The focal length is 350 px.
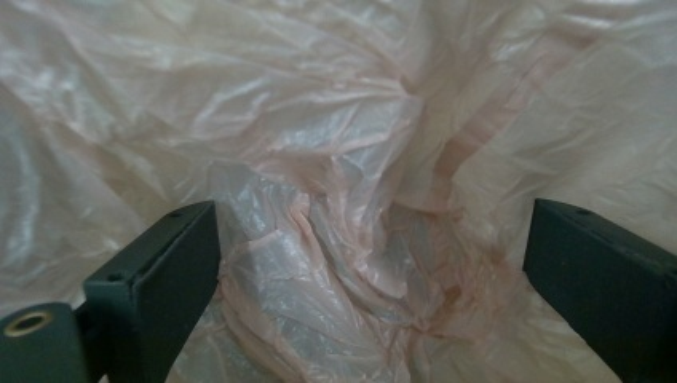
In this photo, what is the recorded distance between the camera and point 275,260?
0.119 meters

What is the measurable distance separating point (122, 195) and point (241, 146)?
0.045m

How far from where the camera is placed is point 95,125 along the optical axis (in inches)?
4.67

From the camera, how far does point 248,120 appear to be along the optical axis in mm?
120

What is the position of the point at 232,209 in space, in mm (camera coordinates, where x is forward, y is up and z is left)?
(120, -6, 36)

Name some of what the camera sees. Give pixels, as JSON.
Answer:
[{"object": "wrinkled liner", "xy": [336, 144]}]

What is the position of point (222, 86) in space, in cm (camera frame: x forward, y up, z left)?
(11.9, 3.6, 4.0)

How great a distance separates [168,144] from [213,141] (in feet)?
0.052

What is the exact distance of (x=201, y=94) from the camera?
4.67 inches

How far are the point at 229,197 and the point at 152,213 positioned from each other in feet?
0.090

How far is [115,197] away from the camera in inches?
4.70

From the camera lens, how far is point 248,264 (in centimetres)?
12.0

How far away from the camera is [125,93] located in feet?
0.388

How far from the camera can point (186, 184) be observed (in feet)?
0.397
